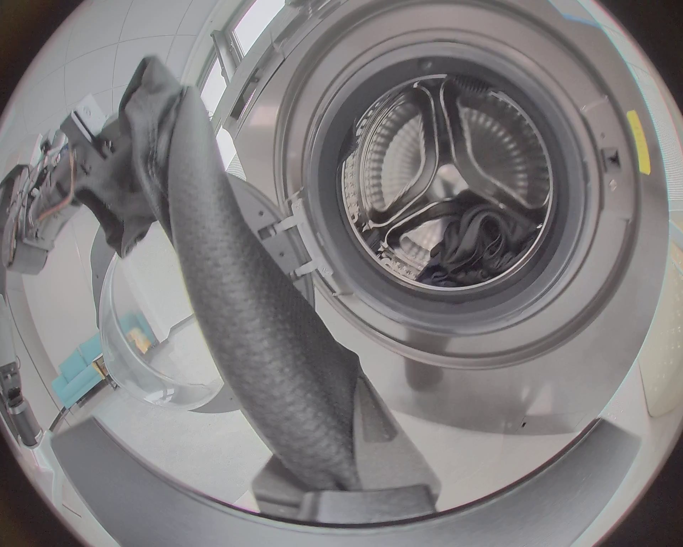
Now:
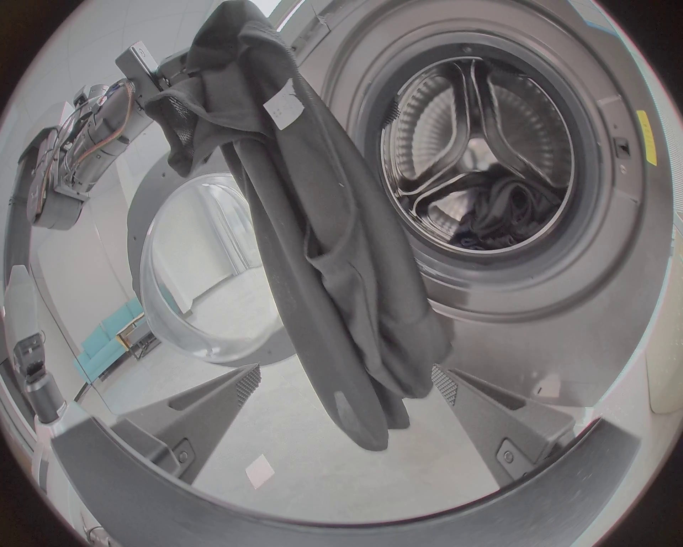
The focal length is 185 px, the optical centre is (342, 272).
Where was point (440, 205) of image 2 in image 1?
[412, 236]
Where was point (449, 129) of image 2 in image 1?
[418, 157]
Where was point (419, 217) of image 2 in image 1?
[391, 249]
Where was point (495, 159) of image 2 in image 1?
[466, 185]
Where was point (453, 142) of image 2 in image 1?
[421, 171]
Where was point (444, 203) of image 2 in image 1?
[416, 233]
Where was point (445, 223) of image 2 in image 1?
[418, 252]
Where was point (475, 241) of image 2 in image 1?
[445, 276]
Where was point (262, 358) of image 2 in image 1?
[223, 405]
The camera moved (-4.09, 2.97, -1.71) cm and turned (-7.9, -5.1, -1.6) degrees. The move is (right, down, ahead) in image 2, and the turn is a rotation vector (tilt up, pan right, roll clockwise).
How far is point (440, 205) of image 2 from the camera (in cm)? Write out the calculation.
In image 1: (412, 236)
Lens distortion: too large to triangulate
Depth: about 47.3 cm
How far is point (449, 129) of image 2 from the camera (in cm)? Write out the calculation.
In image 1: (418, 157)
Lens distortion: too large to triangulate
Depth: about 33.8 cm
